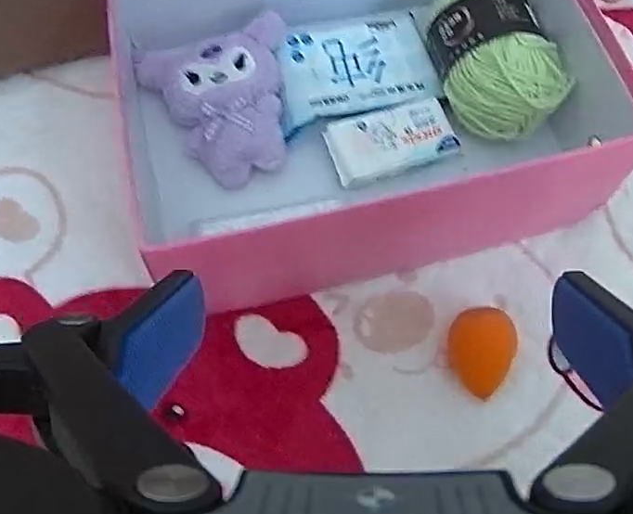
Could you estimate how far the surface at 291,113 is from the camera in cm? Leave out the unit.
44
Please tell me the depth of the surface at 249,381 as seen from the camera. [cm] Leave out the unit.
39
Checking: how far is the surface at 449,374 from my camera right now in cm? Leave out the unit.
40
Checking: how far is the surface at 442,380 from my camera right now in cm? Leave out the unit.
40
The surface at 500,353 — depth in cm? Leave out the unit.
38
